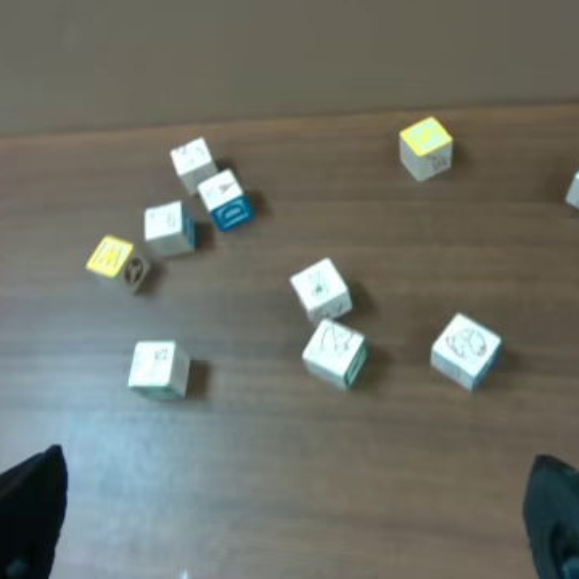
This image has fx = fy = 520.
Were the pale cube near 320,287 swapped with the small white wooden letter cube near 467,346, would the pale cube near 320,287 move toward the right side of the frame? yes
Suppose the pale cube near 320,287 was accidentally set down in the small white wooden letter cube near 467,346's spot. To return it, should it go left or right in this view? left
